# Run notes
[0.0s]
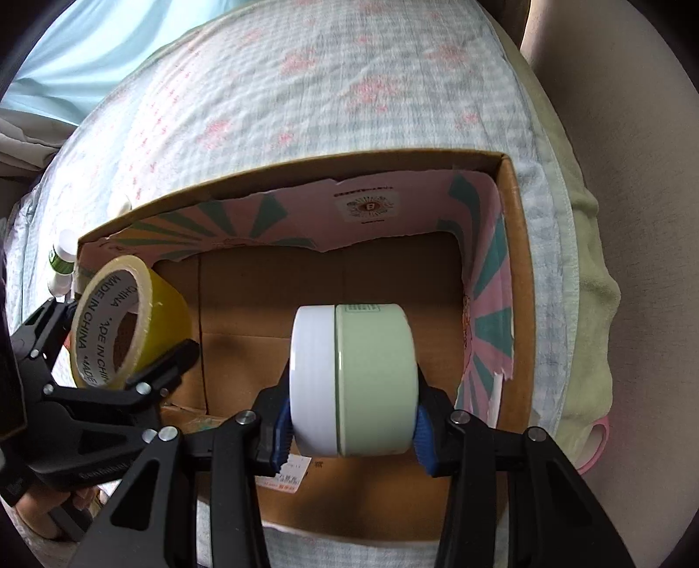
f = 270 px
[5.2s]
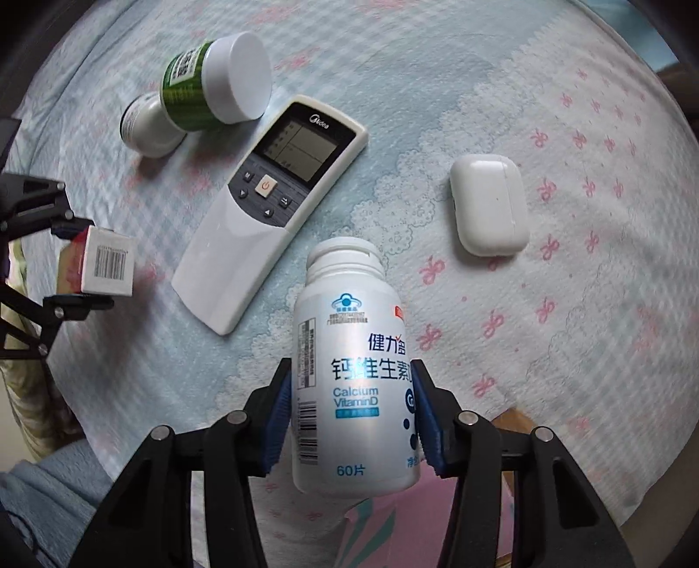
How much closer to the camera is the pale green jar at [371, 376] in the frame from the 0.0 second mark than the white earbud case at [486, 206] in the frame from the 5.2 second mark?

1.4 inches

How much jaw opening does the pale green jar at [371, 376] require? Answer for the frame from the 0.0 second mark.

1.7 inches

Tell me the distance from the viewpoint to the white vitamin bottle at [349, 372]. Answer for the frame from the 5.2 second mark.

3.4 inches

